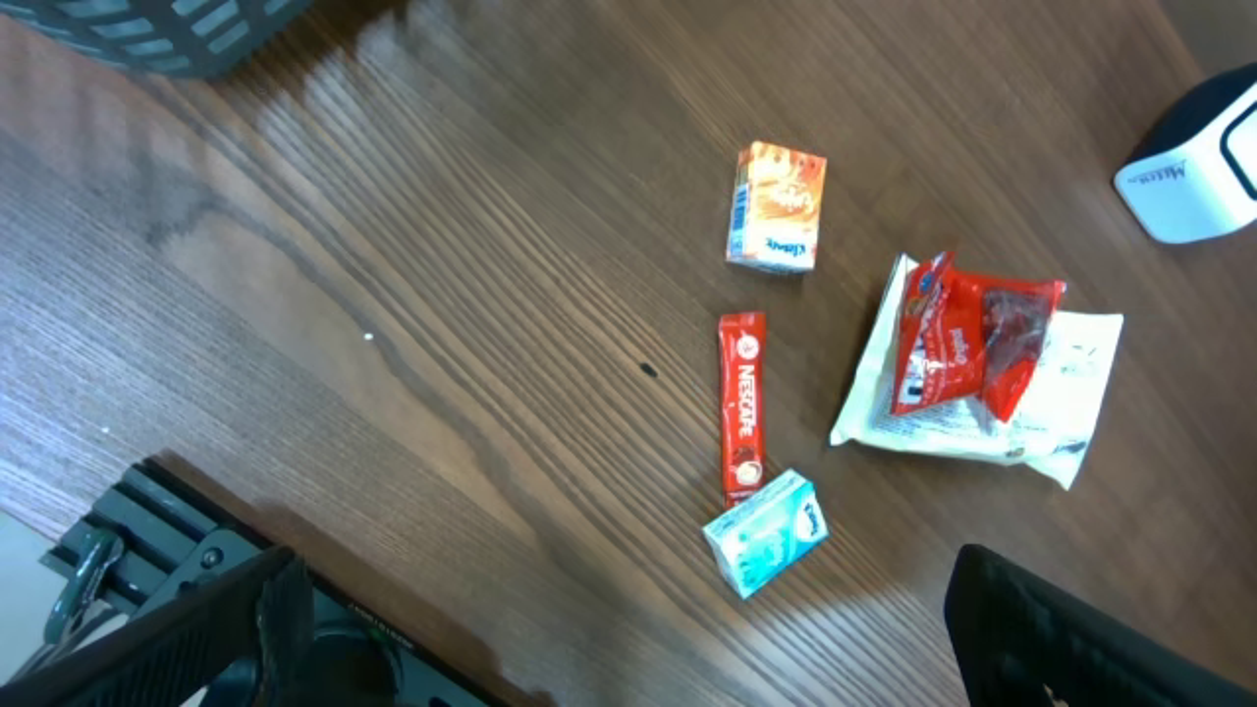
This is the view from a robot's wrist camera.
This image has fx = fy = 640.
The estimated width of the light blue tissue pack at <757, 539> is 2 inches.
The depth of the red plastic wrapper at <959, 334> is 15 inches.
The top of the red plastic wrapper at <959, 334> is 3 inches above the work surface.
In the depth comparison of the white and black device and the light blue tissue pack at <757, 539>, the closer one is the light blue tissue pack.
